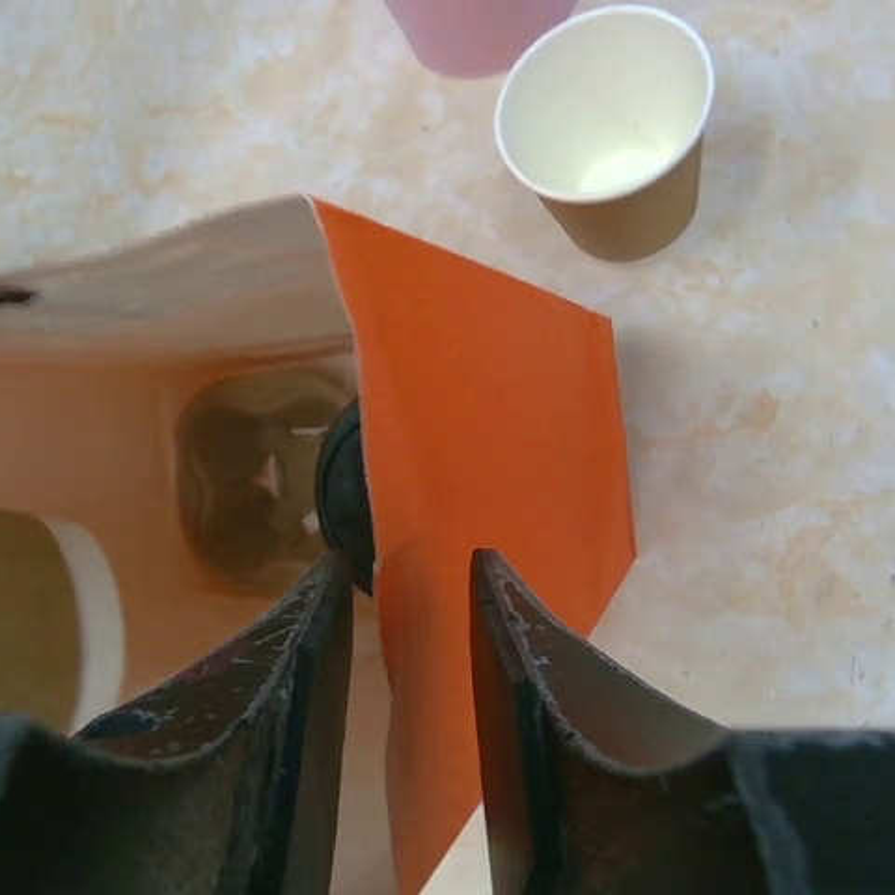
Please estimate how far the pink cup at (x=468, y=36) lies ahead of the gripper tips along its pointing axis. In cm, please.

37.2 cm more.

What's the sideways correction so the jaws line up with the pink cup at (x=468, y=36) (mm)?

That's 24 mm to the right.

